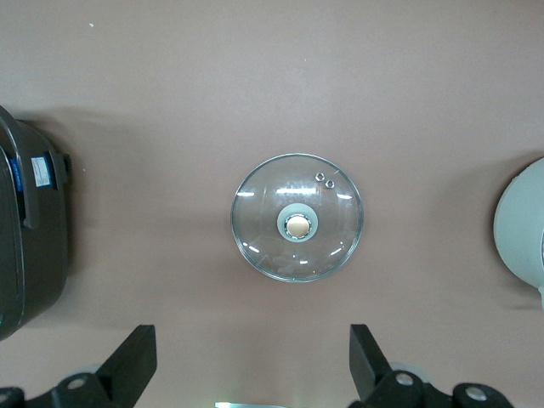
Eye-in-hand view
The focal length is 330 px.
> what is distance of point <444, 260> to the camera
about 24.1 inches
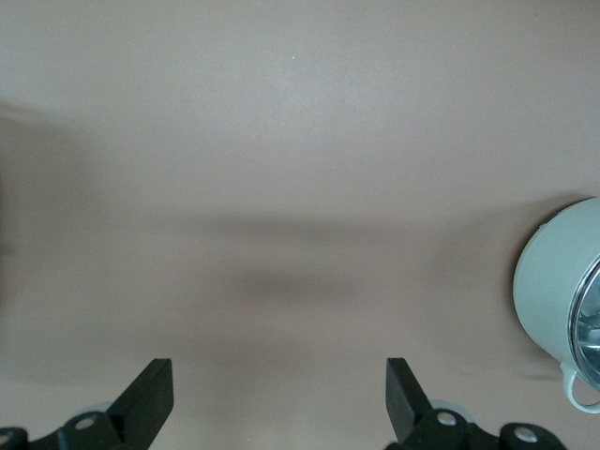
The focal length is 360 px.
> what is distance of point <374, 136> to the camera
about 19.5 inches
